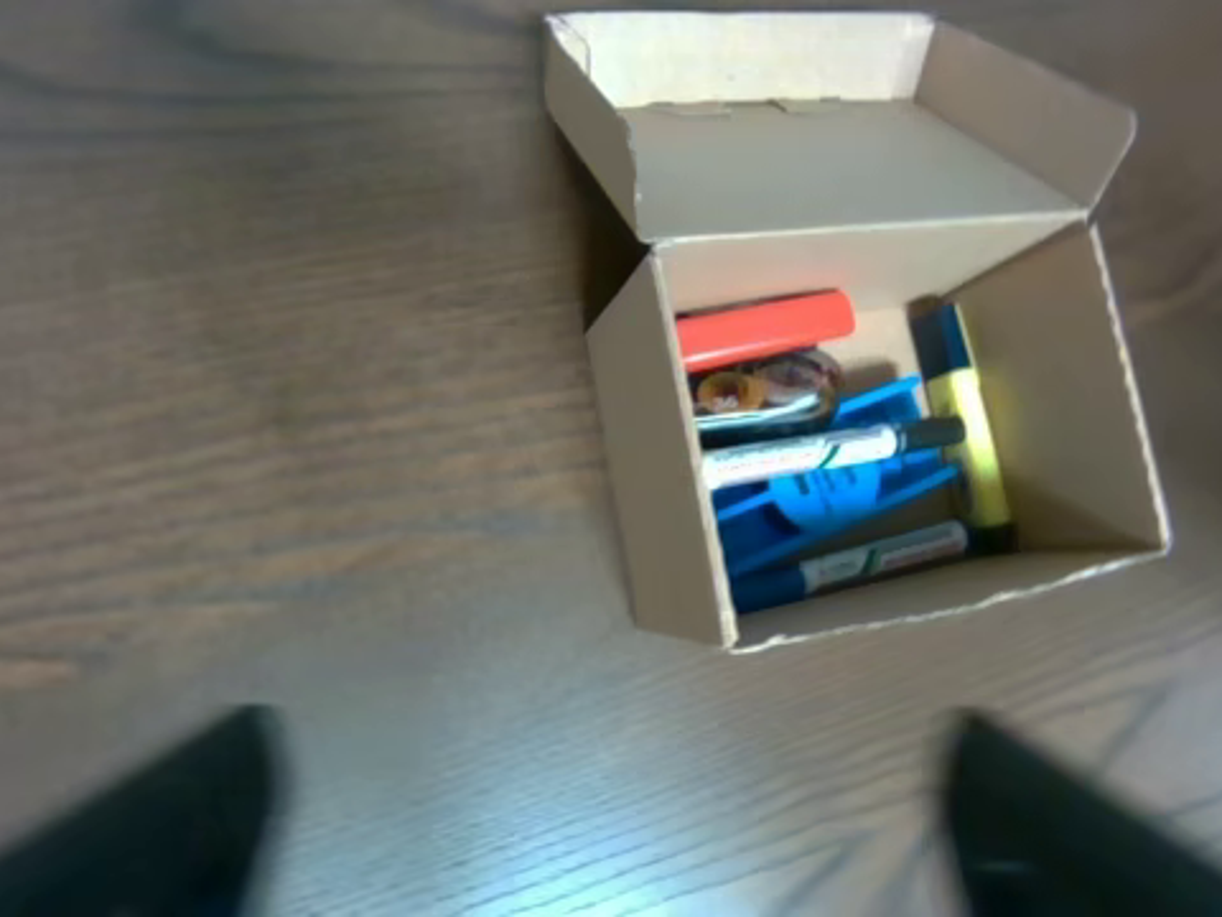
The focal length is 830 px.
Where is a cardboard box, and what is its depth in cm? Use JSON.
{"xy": [841, 151], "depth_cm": 35.9}
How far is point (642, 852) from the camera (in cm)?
35.0
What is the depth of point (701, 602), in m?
0.28
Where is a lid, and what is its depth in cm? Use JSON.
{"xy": [757, 123], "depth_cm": 37.8}
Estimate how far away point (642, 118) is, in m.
0.38
